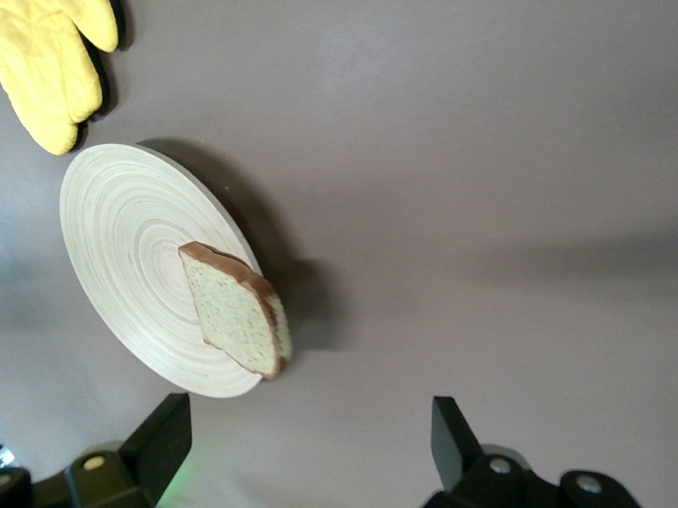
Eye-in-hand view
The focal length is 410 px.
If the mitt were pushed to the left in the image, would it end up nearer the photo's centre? no
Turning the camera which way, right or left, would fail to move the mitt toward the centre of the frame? right
